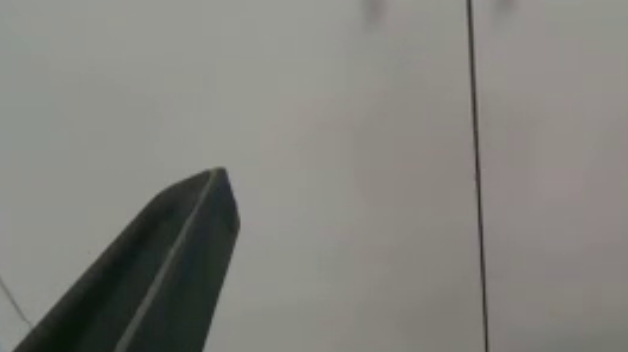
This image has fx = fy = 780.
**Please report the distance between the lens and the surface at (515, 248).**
~59.3 cm

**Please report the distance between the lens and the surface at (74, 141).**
~58.1 cm

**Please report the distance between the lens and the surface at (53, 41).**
~53.4 cm

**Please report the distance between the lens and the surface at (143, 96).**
~55.0 cm

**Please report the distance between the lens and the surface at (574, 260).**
~59.5 cm

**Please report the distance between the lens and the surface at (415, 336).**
~67.0 cm

